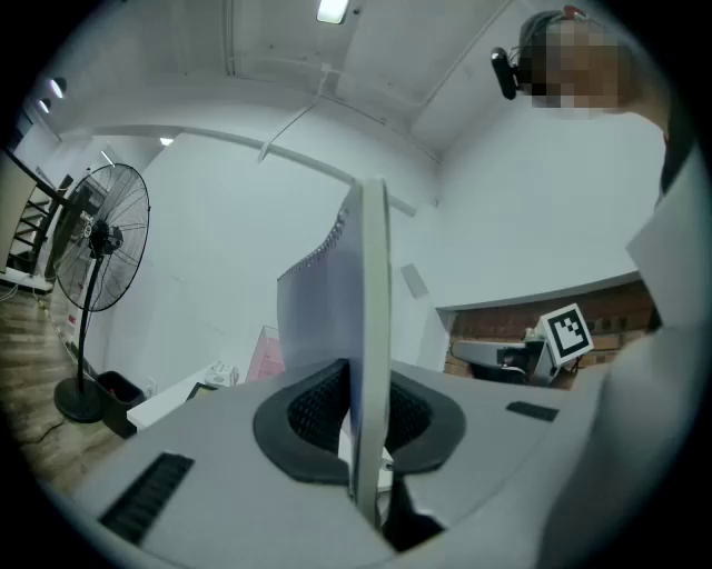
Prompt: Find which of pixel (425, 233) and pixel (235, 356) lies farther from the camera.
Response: Farther: pixel (425, 233)

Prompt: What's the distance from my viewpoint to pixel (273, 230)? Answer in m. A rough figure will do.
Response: I'd say 0.89 meters.

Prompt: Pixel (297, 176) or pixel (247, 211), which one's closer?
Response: I'd say pixel (247, 211).

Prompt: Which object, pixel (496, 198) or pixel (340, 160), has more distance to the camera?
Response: Pixel (340, 160).

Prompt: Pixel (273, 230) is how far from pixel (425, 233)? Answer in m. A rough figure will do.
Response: Roughly 0.96 meters.

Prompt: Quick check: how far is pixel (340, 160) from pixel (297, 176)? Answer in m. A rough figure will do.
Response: I get 0.34 meters.

